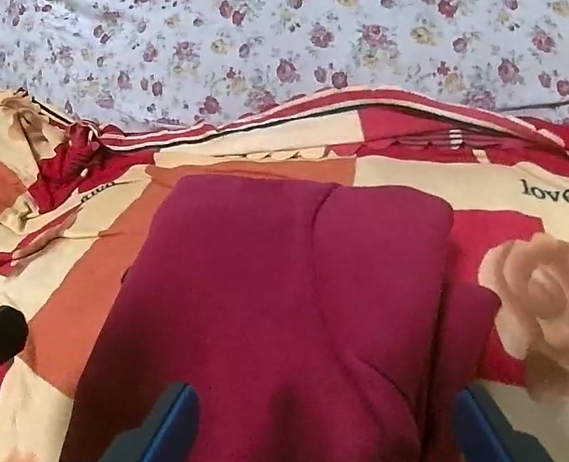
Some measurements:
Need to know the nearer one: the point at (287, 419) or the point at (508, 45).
The point at (287, 419)
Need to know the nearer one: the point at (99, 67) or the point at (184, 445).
The point at (184, 445)
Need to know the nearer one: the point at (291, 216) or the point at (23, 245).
The point at (291, 216)
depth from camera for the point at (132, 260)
Around 359 mm
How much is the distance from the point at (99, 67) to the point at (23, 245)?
Around 305 mm
